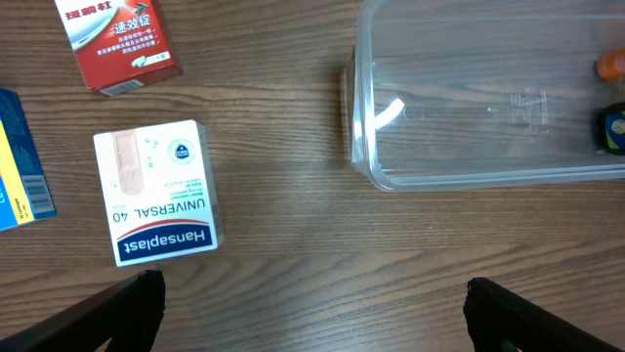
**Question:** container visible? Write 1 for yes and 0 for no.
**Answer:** 1

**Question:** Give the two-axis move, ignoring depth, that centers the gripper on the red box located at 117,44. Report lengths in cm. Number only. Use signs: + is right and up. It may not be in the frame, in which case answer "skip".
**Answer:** (-15.8, +5.7)

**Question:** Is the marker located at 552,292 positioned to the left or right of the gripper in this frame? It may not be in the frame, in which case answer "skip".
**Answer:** skip

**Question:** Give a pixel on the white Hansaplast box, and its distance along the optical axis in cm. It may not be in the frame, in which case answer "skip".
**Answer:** 156,205, 25.3 centimetres

